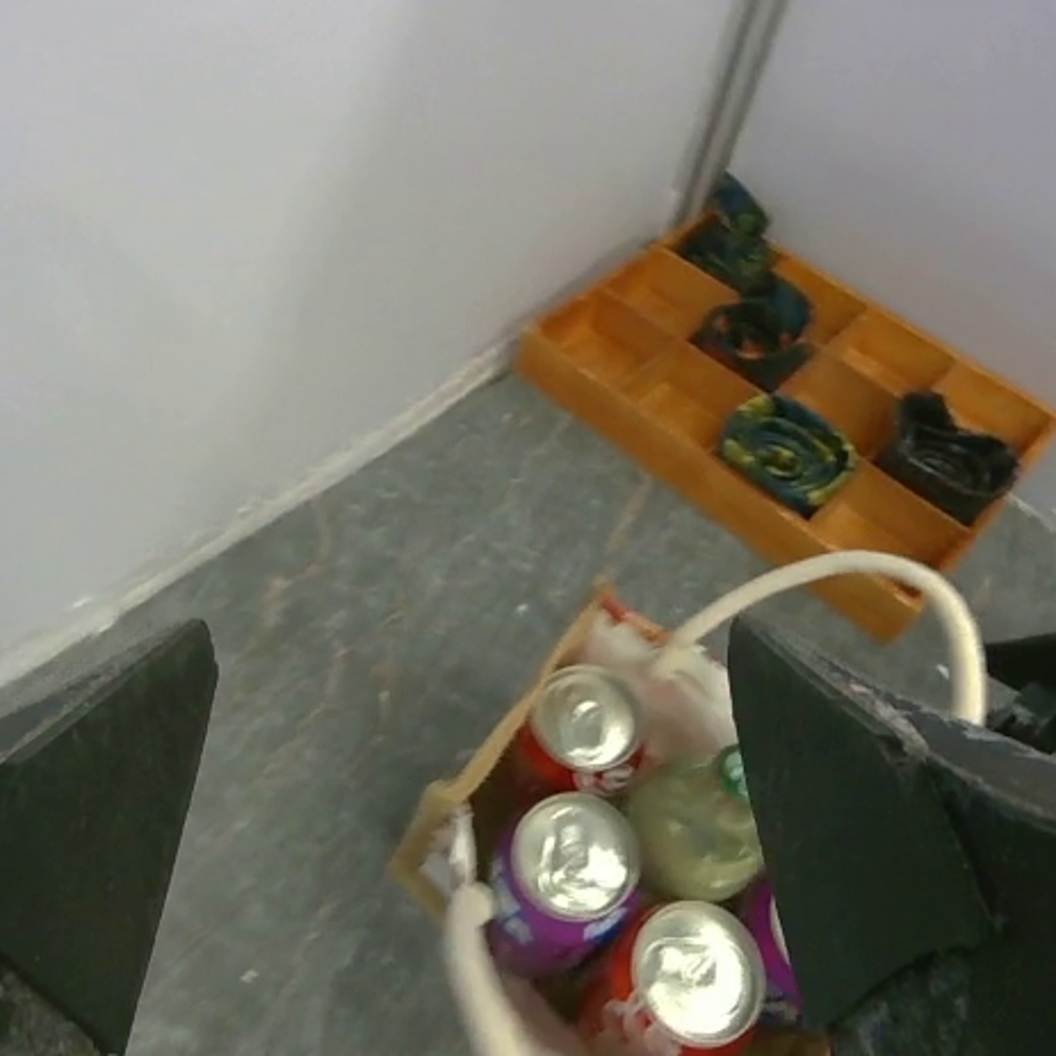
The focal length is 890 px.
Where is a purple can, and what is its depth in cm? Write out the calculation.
Location: (564, 865)
Opposite edges: (561, 969), (568, 793)
Apparent span = √((568 - 561)² + (969 - 793)²) = 176 px
Real span ≈ 7.9 cm
Depth = focal length × real span / apparent span = 890 × 7.9 / 176 = 39.9 cm
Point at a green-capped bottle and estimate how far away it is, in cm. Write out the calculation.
Location: (689, 815)
Opposite edges: (678, 763), (714, 902)
Apparent span = √((714 - 678)² + (902 - 763)²) = 144 px
Real span ≈ 6.2 cm
Depth = focal length × real span / apparent span = 890 × 6.2 / 144 = 38.3 cm
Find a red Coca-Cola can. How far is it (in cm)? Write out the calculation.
Location: (676, 990)
Opposite edges: (589, 983), (765, 983)
Apparent span = 765 - 589 = 176 px
Real span ≈ 7.4 cm
Depth = focal length × real span / apparent span = 890 × 7.4 / 176 = 37.4 cm
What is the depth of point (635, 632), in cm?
42.4
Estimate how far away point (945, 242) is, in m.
0.693
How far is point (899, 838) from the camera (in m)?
0.088
